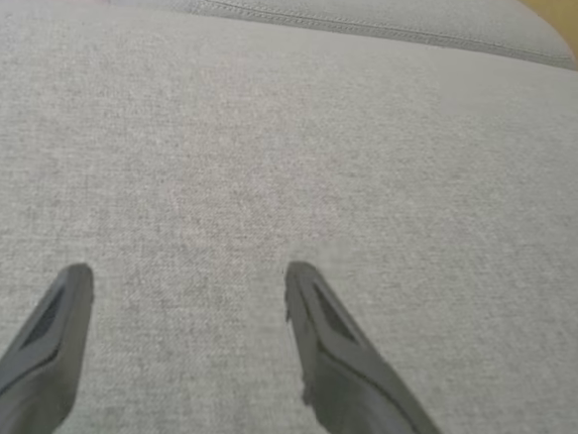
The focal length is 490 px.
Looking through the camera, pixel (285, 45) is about 30.4 cm away.
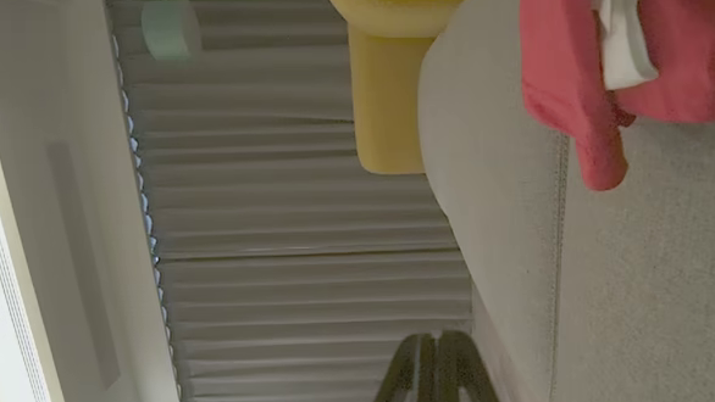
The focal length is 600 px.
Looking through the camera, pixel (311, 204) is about 386.0 cm away.
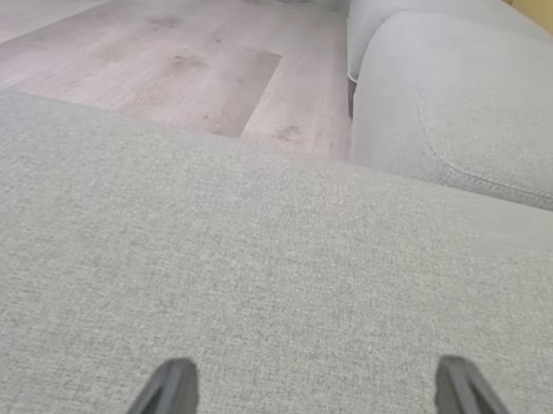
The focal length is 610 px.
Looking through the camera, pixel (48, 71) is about 169.2 cm away.
